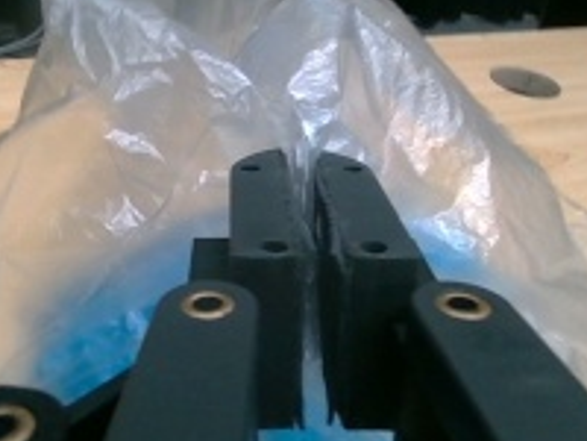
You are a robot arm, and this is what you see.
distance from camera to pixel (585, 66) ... 50.5 cm
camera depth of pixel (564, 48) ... 53.1 cm
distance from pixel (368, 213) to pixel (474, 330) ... 2.5 cm
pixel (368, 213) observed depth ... 9.1 cm
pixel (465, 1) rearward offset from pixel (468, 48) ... 191.9 cm
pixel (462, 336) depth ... 7.0 cm
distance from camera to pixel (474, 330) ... 7.1 cm
